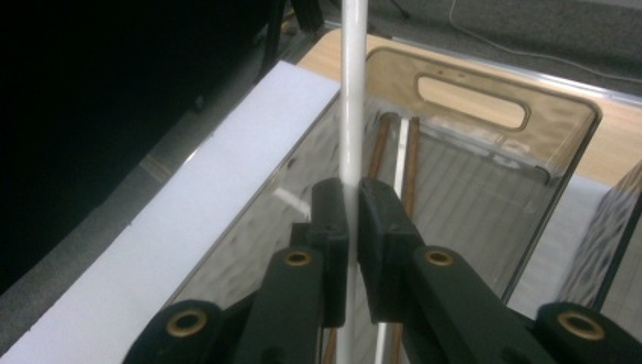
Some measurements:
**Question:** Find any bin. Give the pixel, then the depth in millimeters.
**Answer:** (557, 163), 234 mm

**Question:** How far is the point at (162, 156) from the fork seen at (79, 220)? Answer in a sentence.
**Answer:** The camera can't see the fork from here.

